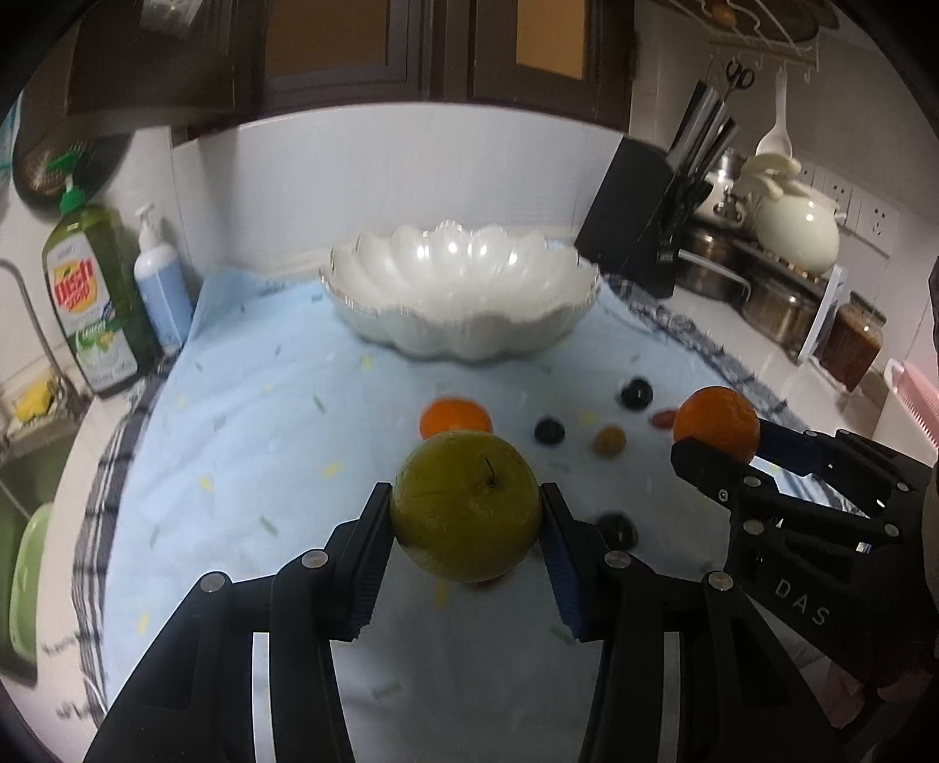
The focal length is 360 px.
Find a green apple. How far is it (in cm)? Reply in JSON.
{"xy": [464, 496], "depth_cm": 9.2}
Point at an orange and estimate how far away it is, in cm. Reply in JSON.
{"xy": [719, 417], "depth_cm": 12.7}
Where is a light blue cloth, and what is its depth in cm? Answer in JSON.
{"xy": [279, 419], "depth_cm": 25.5}
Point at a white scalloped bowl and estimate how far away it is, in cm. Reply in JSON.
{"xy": [487, 292], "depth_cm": 42.0}
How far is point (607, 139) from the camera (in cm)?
46.4
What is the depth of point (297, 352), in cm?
32.8
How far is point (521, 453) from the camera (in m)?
0.241
